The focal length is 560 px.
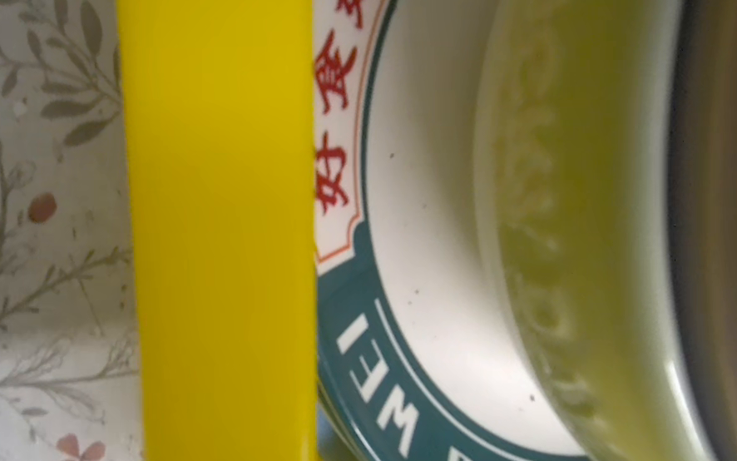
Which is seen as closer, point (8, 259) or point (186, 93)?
point (186, 93)

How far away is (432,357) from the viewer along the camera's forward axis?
0.139 meters

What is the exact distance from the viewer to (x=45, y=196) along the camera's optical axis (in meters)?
0.135

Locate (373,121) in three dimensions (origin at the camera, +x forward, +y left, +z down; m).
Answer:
(0.127, 0.000, -0.021)

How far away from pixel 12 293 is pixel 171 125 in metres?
0.105

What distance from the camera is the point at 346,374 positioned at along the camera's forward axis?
0.127 meters

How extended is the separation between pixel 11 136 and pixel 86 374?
60mm

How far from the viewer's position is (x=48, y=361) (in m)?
0.135

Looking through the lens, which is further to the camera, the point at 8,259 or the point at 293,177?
the point at 8,259

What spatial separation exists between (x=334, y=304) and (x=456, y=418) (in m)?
0.044

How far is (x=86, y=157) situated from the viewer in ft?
0.456

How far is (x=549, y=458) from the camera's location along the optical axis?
0.154 metres

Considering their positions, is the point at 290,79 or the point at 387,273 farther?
the point at 387,273

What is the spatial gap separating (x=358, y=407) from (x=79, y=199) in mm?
87

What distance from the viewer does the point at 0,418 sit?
0.425 ft

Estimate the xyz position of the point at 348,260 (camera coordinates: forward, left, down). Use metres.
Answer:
(0.127, 0.005, 0.007)

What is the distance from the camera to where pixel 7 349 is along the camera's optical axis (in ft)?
0.428

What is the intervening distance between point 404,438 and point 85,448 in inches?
3.46

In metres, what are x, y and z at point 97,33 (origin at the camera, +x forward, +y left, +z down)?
(0.140, 0.068, -0.046)

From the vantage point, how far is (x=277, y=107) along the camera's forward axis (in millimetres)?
60

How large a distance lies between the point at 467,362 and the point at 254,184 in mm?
97
